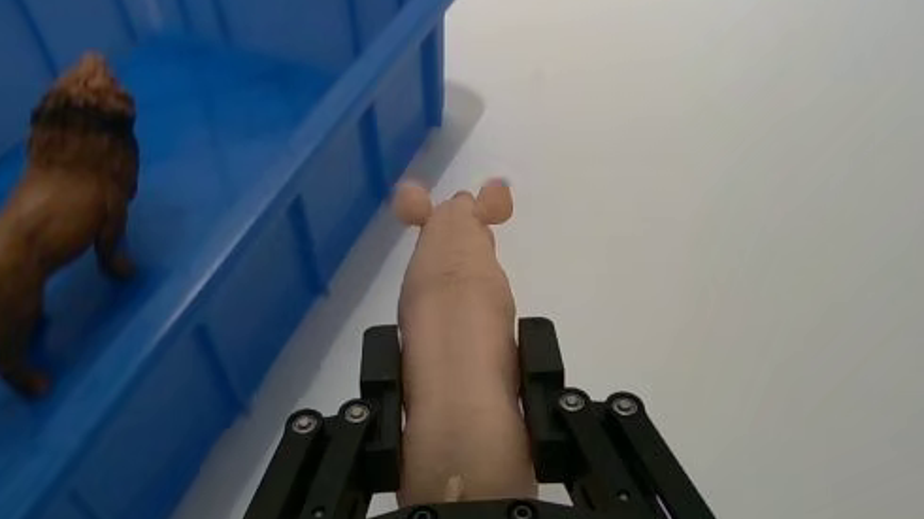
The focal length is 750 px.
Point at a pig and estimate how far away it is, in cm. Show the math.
Location: (455, 329)
Opposite edges: (400, 344), (515, 336)
Size in the image = √((515 - 400)² + (344 - 336)²) = 115 px
True size ≈ 2.5 cm
Distance = focal length × true size / size in the image = 750 × 2.5 / 115 = 16.3 cm
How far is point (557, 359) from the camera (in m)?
0.15
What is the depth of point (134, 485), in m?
0.18
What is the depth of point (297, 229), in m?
0.22
